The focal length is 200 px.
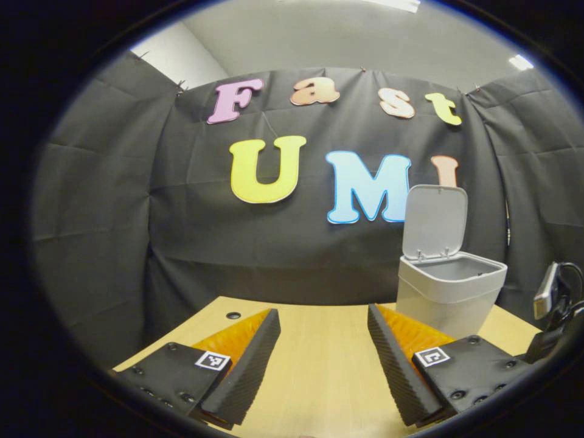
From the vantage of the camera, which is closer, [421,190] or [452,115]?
[421,190]

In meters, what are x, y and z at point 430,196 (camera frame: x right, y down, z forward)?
(0.357, -0.071, 0.410)

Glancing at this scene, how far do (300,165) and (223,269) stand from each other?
61.1cm

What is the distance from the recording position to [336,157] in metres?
0.742

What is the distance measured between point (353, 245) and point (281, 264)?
11.93 inches

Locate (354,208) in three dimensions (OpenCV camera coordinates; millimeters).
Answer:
(245, -46, 729)

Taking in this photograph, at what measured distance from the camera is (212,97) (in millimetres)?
848

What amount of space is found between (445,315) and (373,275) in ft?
1.561

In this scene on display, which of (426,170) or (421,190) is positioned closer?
(421,190)

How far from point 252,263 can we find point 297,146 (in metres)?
0.582

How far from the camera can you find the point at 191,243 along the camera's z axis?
2.758 feet

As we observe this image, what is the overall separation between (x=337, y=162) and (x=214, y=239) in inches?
25.38

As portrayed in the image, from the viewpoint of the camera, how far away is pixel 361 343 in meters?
0.449

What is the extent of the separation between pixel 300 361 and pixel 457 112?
1537 mm

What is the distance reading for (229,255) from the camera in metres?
0.808

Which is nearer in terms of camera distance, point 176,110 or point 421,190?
point 421,190

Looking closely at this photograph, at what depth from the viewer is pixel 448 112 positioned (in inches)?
26.14

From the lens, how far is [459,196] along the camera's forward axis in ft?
1.295

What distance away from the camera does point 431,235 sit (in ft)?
1.373

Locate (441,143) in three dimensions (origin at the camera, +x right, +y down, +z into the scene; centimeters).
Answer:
(72.0, -44.0, 67.7)

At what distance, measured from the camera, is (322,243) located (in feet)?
2.434
